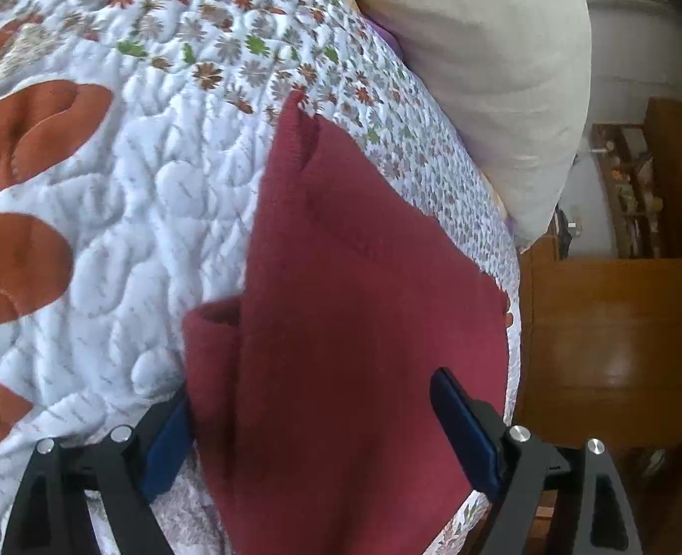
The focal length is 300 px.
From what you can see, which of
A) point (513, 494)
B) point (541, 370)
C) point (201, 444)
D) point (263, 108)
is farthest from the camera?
point (541, 370)

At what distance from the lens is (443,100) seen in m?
0.34

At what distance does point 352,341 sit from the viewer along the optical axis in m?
0.14

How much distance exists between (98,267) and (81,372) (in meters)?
0.03

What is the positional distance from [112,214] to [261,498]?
11.4 centimetres

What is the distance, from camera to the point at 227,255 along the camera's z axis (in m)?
0.10

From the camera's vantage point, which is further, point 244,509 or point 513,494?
point 244,509

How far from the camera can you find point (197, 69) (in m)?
0.09

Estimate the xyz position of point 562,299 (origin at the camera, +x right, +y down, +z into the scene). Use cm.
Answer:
(134.8, 11.3, 148.0)

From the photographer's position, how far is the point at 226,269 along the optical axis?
102mm

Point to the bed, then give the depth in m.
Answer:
[133, 206], 0.073 m

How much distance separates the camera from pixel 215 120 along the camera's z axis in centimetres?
9.6

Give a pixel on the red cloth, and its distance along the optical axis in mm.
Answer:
(360, 344), 145 mm

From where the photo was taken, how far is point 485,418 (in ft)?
0.25

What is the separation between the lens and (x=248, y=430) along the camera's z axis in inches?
3.72

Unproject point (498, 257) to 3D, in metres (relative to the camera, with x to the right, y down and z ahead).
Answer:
(0.287, -0.040, 0.501)

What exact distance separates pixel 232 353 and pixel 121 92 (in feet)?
0.32

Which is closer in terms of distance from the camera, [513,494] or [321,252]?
[513,494]

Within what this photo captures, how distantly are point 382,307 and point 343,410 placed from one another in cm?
5.8
